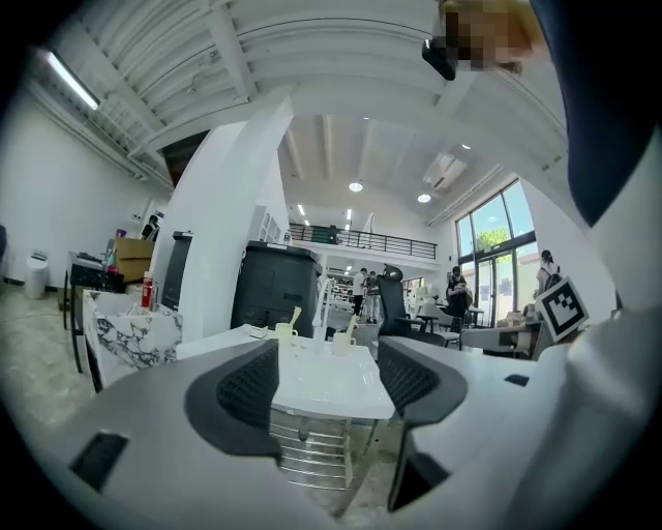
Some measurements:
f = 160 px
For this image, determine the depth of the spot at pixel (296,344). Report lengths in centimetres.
73 cm.
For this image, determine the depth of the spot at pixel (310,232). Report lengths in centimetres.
654 cm.
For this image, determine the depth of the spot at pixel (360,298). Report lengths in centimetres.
486 cm.
